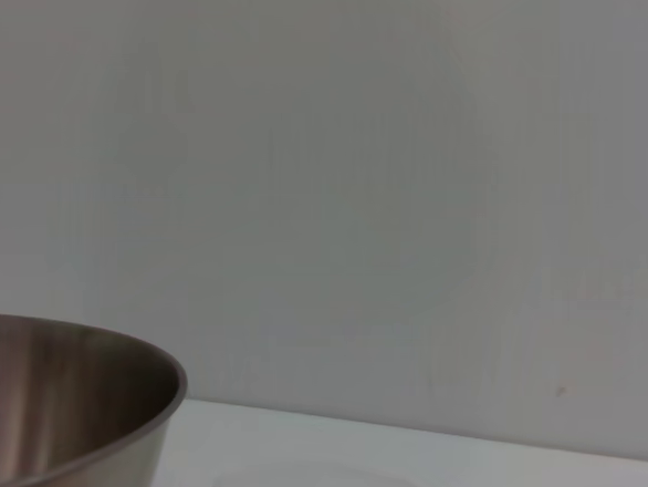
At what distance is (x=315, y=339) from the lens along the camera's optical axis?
481mm

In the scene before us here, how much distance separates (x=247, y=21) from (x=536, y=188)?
0.719 feet

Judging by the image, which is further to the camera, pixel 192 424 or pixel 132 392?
pixel 192 424

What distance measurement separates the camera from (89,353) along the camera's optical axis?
0.995ft

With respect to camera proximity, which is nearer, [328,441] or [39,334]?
[39,334]

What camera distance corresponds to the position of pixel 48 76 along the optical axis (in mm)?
479

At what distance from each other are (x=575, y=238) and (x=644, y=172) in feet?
0.189

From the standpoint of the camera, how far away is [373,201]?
0.453 meters

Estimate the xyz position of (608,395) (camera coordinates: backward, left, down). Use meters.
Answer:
(-0.451, -0.191, 0.102)

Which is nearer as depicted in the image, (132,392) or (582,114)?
(132,392)

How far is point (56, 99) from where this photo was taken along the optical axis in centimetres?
48.1

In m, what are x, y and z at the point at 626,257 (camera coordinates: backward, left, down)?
(-0.431, -0.195, 0.009)

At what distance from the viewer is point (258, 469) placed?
399mm

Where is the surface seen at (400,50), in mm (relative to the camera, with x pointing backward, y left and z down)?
(-430, -49, -124)

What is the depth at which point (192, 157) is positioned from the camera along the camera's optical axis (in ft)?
1.543

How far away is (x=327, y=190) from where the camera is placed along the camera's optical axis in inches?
18.01

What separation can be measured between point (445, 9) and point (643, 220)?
183 mm

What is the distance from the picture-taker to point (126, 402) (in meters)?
0.289

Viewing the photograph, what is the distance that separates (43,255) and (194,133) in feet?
0.497

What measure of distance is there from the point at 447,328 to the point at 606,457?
0.137 m

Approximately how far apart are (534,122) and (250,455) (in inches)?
10.82
